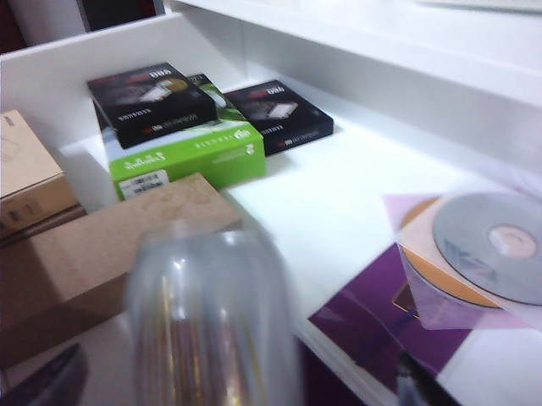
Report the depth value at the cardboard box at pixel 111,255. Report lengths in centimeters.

28 cm

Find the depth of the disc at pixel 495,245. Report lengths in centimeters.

29 cm

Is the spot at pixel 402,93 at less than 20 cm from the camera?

No

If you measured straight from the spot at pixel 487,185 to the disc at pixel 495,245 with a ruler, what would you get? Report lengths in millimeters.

89 mm

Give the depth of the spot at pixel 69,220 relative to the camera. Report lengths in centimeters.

33 cm

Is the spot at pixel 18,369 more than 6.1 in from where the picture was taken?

Yes

